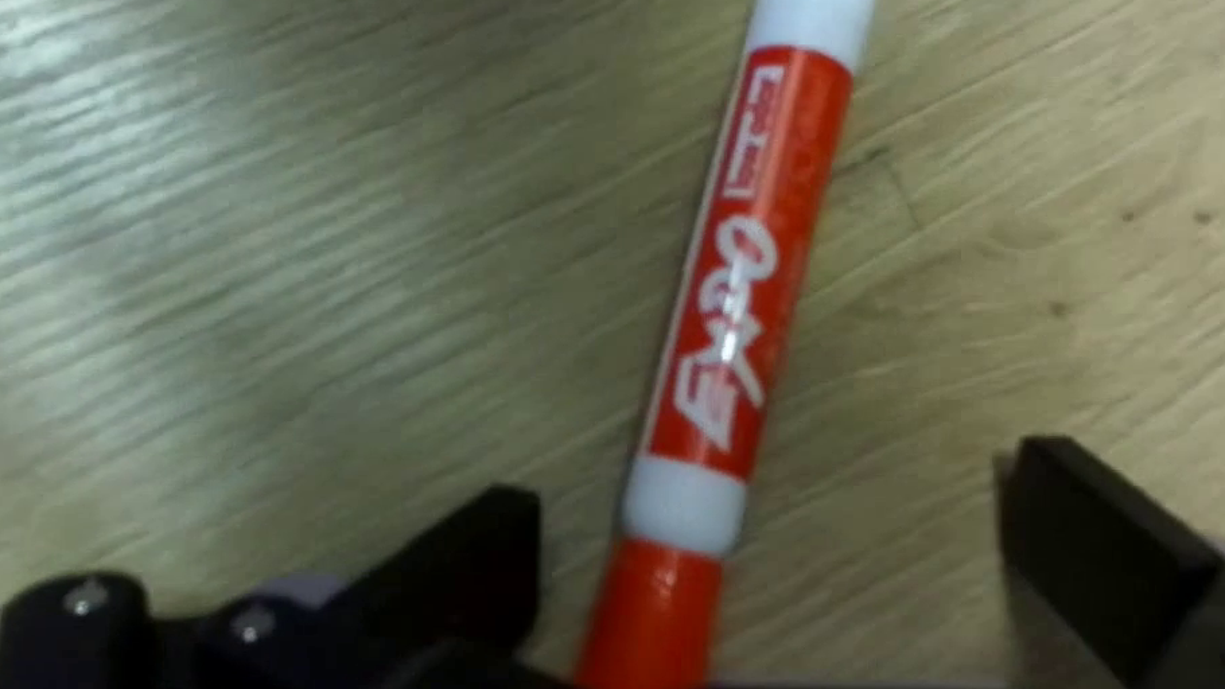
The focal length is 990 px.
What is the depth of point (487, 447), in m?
0.145
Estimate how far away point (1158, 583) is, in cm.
12.2
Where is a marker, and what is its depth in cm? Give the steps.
Pixel: (732, 315)
Endpoints: (674, 313), (787, 343)
Apparent span = sqrt((787 - 674)^2 + (343 - 313)^2) = 117 px
Physical span: about 1.7 cm
Depth = focal length * physical span / apparent span = 990 * 1.7 / 117 = 14.4 cm
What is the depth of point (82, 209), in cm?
14.0
